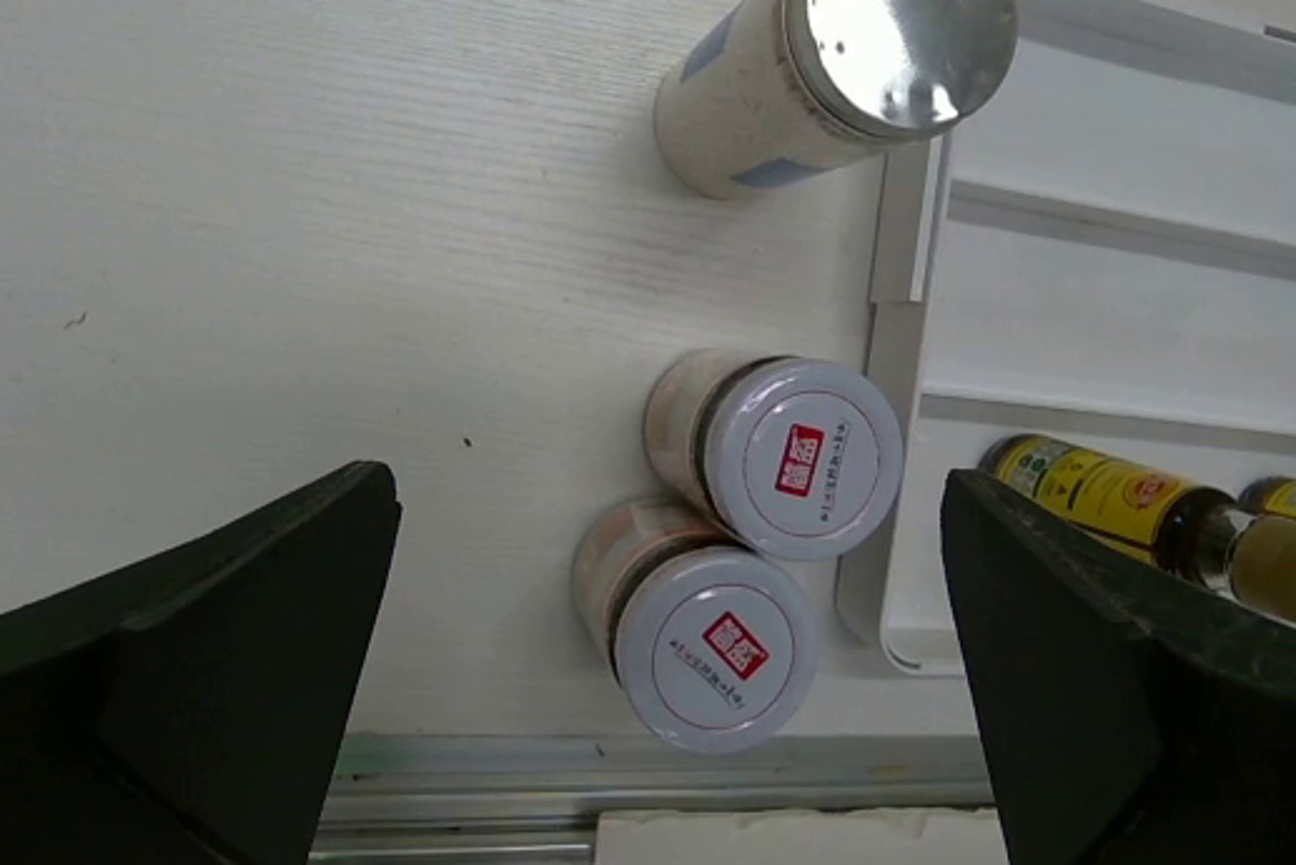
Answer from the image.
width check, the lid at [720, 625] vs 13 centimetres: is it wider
No.
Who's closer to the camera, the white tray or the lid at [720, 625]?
The lid.
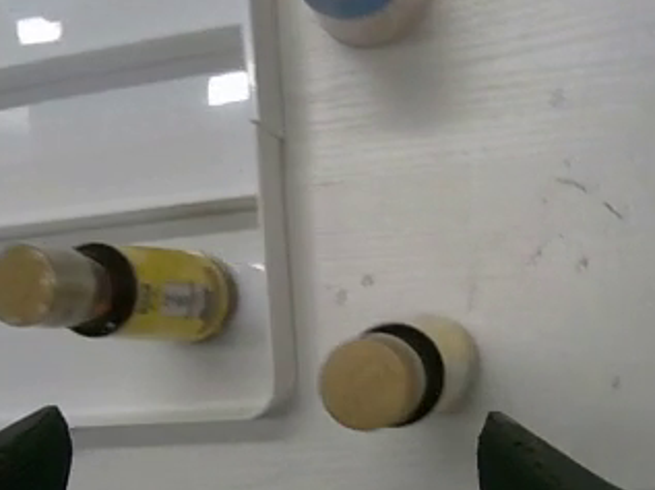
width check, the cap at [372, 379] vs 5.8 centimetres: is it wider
No.
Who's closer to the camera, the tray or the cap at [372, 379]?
The cap.
